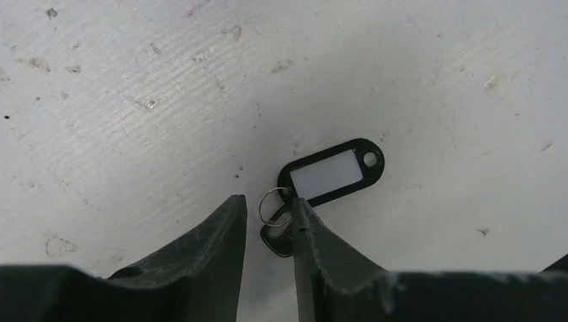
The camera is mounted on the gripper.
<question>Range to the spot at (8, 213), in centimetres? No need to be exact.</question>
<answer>15 centimetres</answer>
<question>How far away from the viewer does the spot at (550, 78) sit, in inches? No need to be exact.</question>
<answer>7 inches</answer>
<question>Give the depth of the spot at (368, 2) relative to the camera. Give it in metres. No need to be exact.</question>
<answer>0.15 metres</answer>
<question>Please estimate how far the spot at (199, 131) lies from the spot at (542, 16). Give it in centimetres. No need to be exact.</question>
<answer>16 centimetres</answer>
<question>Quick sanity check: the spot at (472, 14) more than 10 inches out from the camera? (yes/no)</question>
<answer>No</answer>
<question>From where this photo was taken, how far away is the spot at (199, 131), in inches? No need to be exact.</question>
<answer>6 inches</answer>
